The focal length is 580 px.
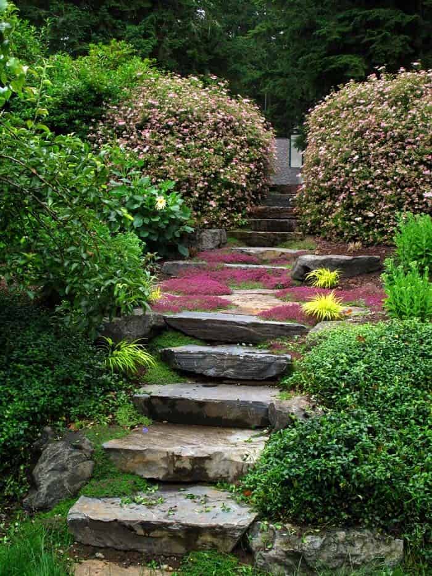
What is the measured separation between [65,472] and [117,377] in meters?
0.96

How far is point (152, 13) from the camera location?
49.4ft

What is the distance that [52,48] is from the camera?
1419 cm

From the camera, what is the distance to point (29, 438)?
389 cm

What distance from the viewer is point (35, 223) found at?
4.29m

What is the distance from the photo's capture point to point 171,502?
347cm

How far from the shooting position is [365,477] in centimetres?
308

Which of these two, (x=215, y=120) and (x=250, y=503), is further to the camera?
(x=215, y=120)

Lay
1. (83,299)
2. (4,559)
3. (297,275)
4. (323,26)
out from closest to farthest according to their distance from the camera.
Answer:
1. (4,559)
2. (83,299)
3. (297,275)
4. (323,26)

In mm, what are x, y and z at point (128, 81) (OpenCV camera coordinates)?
(-1514, -3553, 10031)

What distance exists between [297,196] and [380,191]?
1673 millimetres

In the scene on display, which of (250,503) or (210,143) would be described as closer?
(250,503)

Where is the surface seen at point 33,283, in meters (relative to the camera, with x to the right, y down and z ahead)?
(-1.48, -0.03, 4.74)

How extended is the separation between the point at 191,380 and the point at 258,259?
368cm

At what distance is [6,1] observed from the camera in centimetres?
179

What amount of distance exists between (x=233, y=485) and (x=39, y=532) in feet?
3.79

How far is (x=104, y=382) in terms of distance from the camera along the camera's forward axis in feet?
14.5

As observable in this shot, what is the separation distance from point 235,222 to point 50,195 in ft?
18.0

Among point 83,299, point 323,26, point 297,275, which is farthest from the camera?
point 323,26

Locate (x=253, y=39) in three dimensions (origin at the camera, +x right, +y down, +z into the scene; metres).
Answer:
(1.08, -7.05, 16.55)

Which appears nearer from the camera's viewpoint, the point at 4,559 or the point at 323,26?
the point at 4,559

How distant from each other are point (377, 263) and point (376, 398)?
11.8ft

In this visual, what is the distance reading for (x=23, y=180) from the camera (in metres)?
3.86
